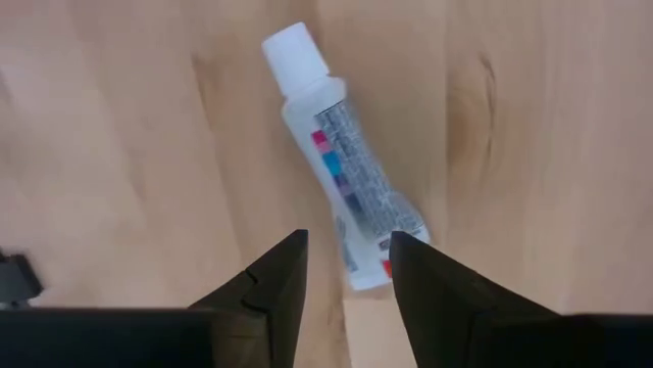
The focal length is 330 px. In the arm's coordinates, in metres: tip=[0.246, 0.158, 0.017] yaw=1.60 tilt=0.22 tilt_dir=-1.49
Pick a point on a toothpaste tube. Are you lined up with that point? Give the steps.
Toothpaste tube: at (340, 168)
Going straight down, the gripper lands at: (360, 223)
Gap right in the picture: about -0.008 m
Gap up in the picture: about 0.021 m
Picture right, in the arm's axes = (cos(yaw), sin(yaw)) = (cos(1.60), sin(1.60)) = (-0.029, 1.000)
Picture up, in the arm's axes = (-sin(yaw), cos(yaw)) = (-1.000, -0.029)
Move = gap right * picture right + gap up * picture up = -0.008 * (-0.029, 1.000) + 0.021 * (-1.000, -0.029) = (-0.021, -0.009) m
Target = tip + move = (0.246, 0.158) + (-0.021, -0.009) = (0.225, 0.149) m
Distance to move = sqrt((-0.021)^2 + (-0.009)^2) = 0.023 m
Lined up (within 0.02 m)? 0.023 >= 0.02, so no
